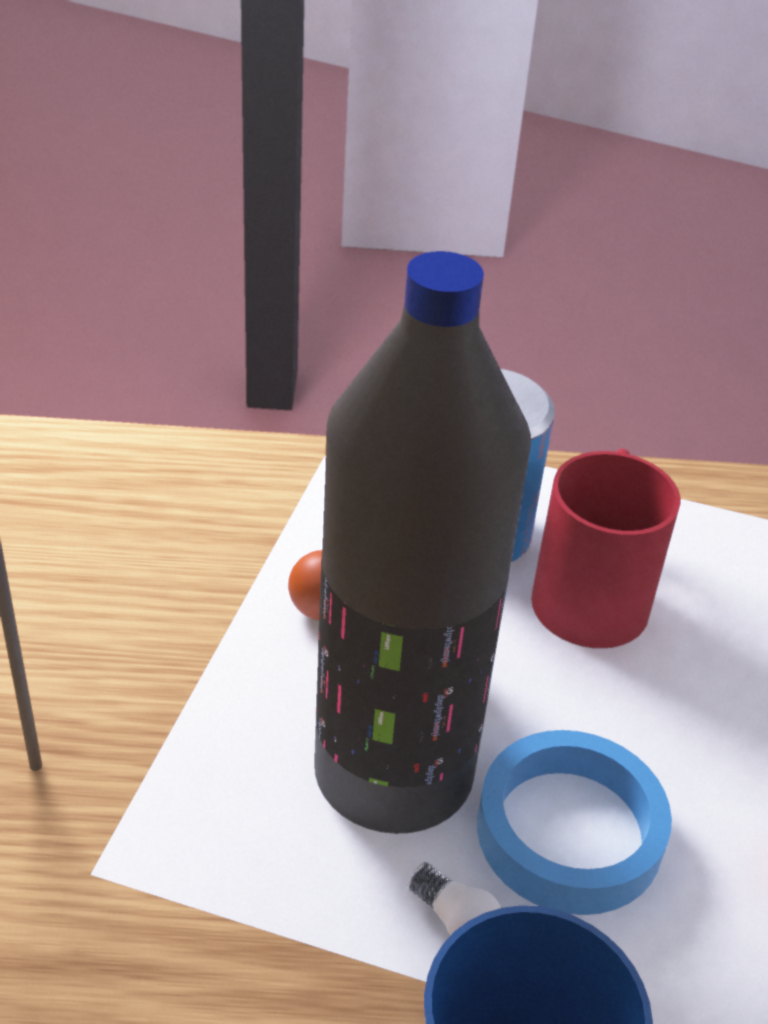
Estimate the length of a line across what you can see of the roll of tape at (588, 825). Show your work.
Actual span ≈ 9.5 cm
Edge pixels: (481, 798), (666, 846)
Span in the image = √((666 - 481)² + (846 - 798)²) = 191 px
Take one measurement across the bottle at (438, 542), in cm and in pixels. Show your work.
Actual span ≈ 8.6 cm
Edge pixels: (322, 538), (513, 546)
Span in the image = √((513 - 322)² + (546 - 538)²) = 191 px
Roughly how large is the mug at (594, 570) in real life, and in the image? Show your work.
Actual span ≈ 11.9 cm
Edge pixels: (574, 643), (628, 451)
Span in the image = √((628 - 574)² + (643 - 451)²) = 199 px
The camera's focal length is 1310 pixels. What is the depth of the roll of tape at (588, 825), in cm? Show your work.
Depth = focal length · actual span / span in the image = 1310 · 9.5 / 191 = 65.2 cm
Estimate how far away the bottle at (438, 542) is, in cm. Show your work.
Depth = focal length · actual span / span in the image = 1310 · 8.6 / 191 = 59.0 cm
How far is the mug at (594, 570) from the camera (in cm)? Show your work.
Depth = focal length · actual span / span in the image = 1310 · 11.9 / 199 = 78.3 cm
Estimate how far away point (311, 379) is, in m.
2.372
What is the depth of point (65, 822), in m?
0.675
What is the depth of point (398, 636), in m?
0.583
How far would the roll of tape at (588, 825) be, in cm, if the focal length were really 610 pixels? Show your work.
Depth = focal length · actual span / span in the image = 610 · 9.5 / 191 = 30.3 cm
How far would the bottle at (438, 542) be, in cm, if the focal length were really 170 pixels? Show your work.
Depth = focal length · actual span / span in the image = 170 · 8.6 / 191 = 7.7 cm
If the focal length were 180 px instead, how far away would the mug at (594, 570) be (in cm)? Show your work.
Depth = focal length · actual span / span in the image = 180 · 11.9 / 199 = 10.8 cm
